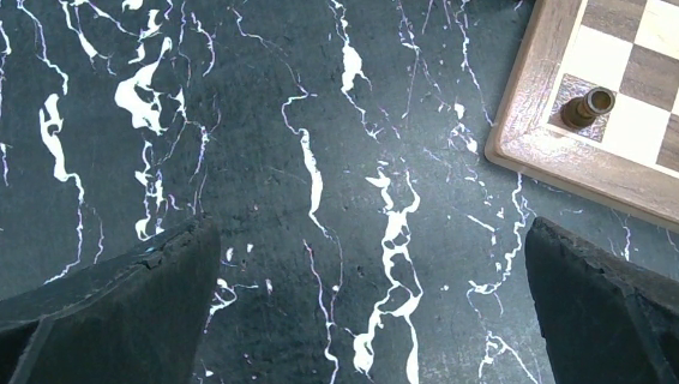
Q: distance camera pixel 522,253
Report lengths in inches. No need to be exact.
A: Somewhere near 11 inches.
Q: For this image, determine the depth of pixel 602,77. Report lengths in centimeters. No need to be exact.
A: The camera is 27 centimeters from pixel 602,77.
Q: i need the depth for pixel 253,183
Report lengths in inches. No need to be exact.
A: 12 inches or so.
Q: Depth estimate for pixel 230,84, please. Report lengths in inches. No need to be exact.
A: It's 12 inches away.
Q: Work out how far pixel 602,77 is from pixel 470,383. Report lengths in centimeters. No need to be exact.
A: 18 centimeters
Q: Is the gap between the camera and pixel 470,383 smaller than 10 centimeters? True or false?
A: false
